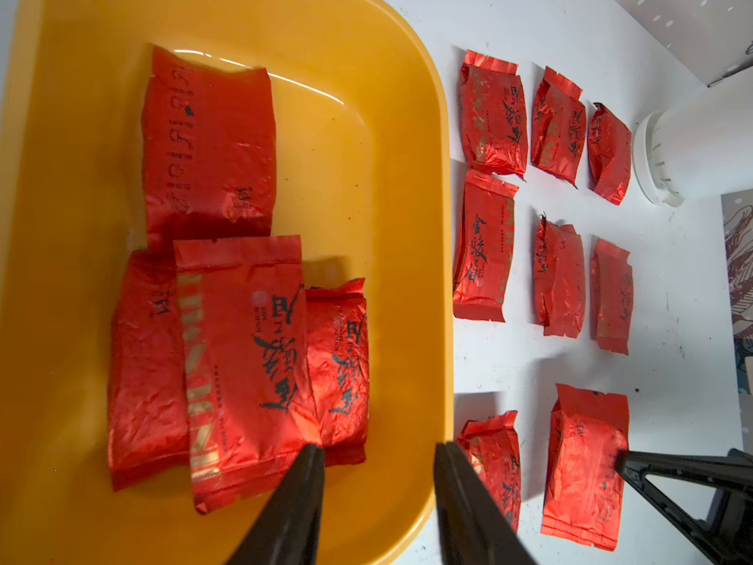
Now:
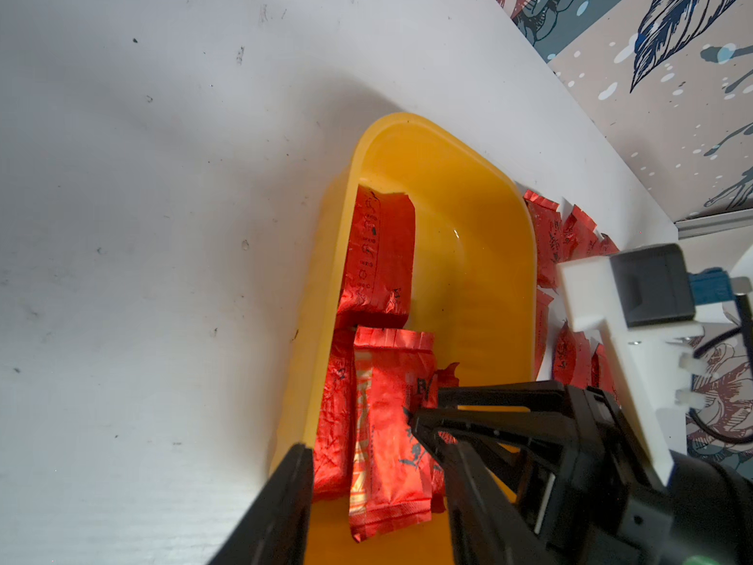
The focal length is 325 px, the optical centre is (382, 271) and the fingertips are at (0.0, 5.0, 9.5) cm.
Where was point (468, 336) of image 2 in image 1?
[379, 242]
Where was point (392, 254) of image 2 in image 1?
[227, 142]
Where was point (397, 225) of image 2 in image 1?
[232, 101]
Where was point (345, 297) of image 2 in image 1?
[152, 205]
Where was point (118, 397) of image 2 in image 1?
out of view
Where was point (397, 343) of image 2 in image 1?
[239, 255]
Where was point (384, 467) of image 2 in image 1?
[240, 416]
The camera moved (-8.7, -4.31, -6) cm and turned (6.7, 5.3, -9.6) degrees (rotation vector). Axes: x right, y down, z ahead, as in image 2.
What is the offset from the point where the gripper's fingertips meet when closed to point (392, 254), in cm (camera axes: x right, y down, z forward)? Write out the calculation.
In image 1: (227, 142)
Lens distortion: small
With the camera's turn undone = (227, 142) rotated by (-6.7, -5.3, 9.6) degrees = (217, 153)
Disparity in x = 217 − 392 = -175 px
Pixels from centre = 217 − 382 = -165 px
Depth = (focal length × move right − pixels from centre × move ahead) ÷ disparity = (325 × (-8.7) − (-165) × (-6)) ÷ (-175) = (-2827.5 − 990) ÷ (-175) = -3817.5 ÷ (-175) = 21.8 cm
Right of the camera = (x − centre x) × depth ÷ focal length = (392 − 382) × 21.8 ÷ 325 = 0.7 cm
Down from the camera = (y − centre y) × depth ÷ focal length = (254 − 271) × 21.8 ÷ 325 = -1.1 cm
Offset = (right, down, depth) − fingertips = (0.7, -1.1, 21.8) − (0.0, 5.0, 9.5) = (0.7, -6.1, 12.3) cm
Would closing now pinch that exact spot? no
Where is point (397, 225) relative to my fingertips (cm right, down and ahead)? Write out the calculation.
In image 1: (232, 101)
Lens distortion: small
With the camera's turn undone = (232, 101) rotated by (-6.7, -5.3, 9.6) degrees = (231, 116)
Disparity in x = 231 − 397 = -166 px
Pixels from centre = 231 − 382 = -151 px
Depth = (focal length × move right − pixels from centre × move ahead) ÷ disparity = (325 × (-8.7) − (-151) × (-6)) ÷ (-166) = (-2827.5 − 906) ÷ (-166) = -3733.5 ÷ (-166) = 22.5 cm
Right of the camera ≈ 1.0 cm
Down from the camera ≈ -3.0 cm
Offset = (right, down, depth) − fingertips = (1.0, -3.0, 22.5) − (0.0, 5.0, 9.5) = (1.0, -8.0, 13.0) cm
Would closing now pinch that exact spot? no
